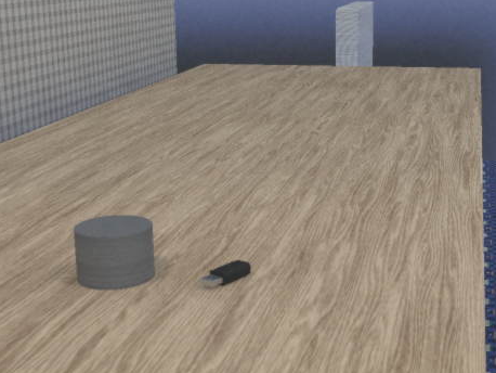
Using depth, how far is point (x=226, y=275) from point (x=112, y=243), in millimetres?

About 88 mm

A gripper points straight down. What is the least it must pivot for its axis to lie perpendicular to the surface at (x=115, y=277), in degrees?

About 90°

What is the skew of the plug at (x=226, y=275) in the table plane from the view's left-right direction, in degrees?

About 50°

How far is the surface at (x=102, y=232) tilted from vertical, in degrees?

About 89°

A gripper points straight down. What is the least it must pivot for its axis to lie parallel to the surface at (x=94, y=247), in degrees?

About 0°

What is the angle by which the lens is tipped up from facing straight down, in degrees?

About 76°

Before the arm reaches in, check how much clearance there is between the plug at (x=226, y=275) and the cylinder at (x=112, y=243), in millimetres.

About 44 mm

